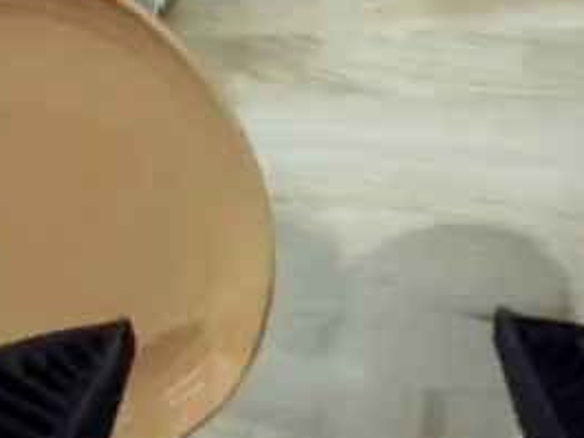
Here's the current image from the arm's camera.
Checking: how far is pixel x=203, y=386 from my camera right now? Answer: Estimated at 0.26 metres.
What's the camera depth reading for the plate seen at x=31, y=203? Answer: The camera is 0.28 metres from the plate seen at x=31, y=203.
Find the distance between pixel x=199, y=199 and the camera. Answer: 0.26 metres.
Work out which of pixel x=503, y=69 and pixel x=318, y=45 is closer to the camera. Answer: It's pixel x=503, y=69.
